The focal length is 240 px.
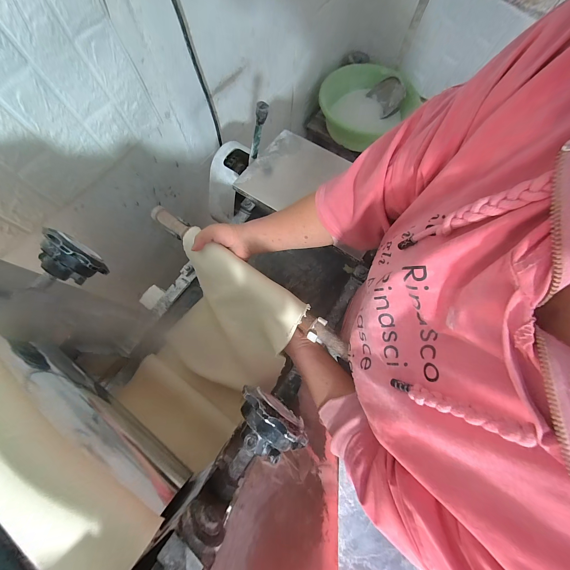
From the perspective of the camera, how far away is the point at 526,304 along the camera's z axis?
0.447 feet

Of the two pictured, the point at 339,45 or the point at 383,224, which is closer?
the point at 383,224

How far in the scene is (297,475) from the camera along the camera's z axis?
0.299 metres

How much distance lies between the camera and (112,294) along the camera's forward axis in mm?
821

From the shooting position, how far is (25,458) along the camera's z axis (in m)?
0.166

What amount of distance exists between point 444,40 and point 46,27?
57.41 inches

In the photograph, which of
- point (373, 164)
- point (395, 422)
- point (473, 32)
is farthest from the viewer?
point (473, 32)

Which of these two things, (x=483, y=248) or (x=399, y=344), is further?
(x=399, y=344)

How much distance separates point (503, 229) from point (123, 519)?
31.7 centimetres

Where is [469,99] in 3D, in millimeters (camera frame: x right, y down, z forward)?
(140, -141, 183)

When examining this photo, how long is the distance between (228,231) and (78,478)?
14.24 inches

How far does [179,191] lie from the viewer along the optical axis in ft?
2.713

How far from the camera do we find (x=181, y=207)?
869 mm

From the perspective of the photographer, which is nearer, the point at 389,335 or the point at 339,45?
the point at 389,335

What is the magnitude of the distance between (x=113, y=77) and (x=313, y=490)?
31.06 inches

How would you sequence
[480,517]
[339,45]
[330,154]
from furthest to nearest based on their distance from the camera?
1. [339,45]
2. [330,154]
3. [480,517]

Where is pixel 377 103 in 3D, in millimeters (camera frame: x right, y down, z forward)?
(487, -954, 1270)

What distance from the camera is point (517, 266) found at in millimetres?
140

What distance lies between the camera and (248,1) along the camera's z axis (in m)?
0.755

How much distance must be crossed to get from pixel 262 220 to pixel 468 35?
1.416m

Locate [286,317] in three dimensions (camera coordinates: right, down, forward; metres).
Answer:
(0.003, 0.054, 0.399)

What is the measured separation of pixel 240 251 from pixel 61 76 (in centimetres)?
42.9

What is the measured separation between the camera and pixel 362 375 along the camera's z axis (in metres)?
0.269
